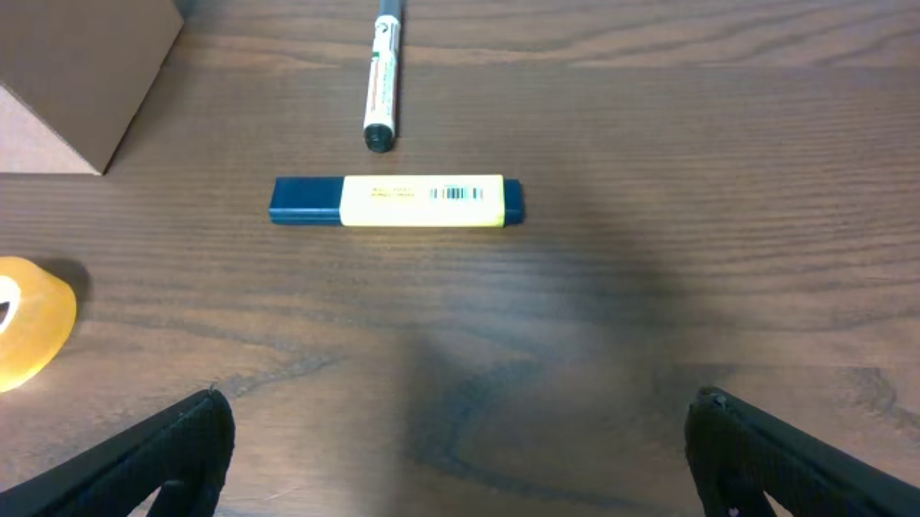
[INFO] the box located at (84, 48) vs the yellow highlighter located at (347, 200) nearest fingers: yellow highlighter
